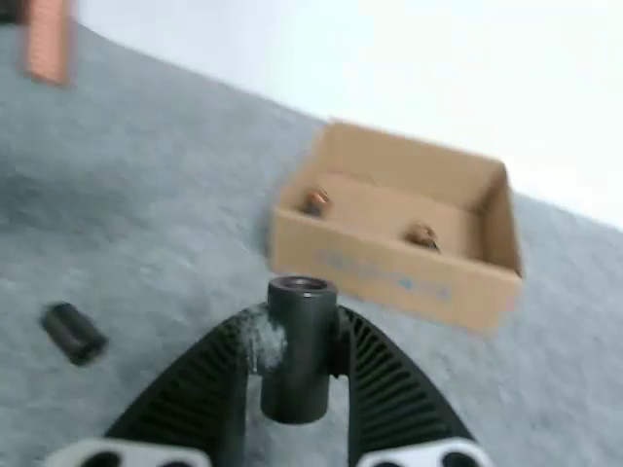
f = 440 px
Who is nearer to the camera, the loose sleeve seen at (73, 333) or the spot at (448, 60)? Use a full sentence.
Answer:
The nearer to the camera, of the loose sleeve seen at (73, 333) and the spot at (448, 60), is the loose sleeve seen at (73, 333).
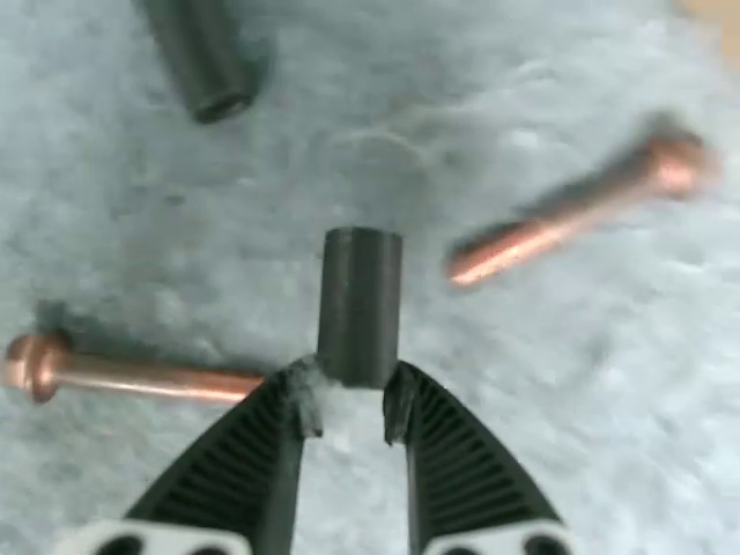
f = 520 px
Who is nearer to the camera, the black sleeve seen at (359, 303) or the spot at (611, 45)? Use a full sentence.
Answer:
The nearer to the camera, of the black sleeve seen at (359, 303) and the spot at (611, 45), is the black sleeve seen at (359, 303).
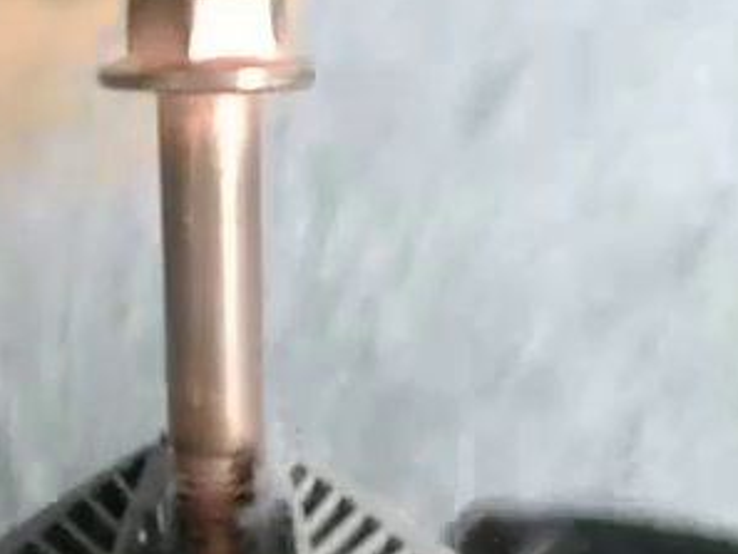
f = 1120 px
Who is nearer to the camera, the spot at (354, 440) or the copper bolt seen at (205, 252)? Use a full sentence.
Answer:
The nearer to the camera, of the spot at (354, 440) and the copper bolt seen at (205, 252), is the copper bolt seen at (205, 252).
